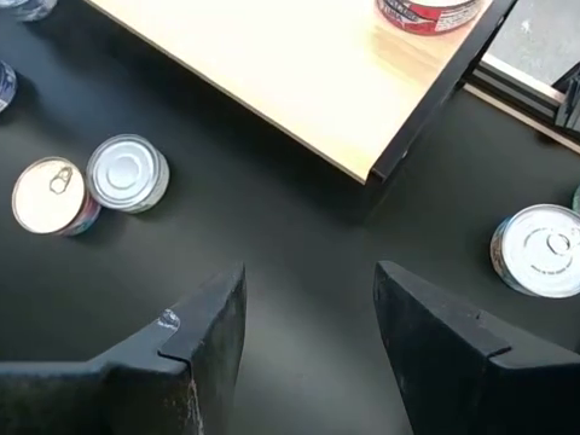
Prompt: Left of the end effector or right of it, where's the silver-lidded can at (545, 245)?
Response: Right.

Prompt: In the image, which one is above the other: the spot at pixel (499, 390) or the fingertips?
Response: The fingertips.

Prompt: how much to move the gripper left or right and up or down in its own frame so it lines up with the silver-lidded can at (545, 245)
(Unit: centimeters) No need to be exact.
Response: Right 23 centimeters; down 10 centimeters.

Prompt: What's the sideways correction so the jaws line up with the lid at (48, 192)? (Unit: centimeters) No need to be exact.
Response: Left 27 centimeters.

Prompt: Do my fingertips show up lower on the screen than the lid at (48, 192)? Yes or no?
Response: Yes.

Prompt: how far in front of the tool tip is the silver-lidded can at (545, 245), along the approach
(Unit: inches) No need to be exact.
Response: 10 inches.

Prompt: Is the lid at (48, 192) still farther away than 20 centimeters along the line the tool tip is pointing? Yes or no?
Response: Yes.

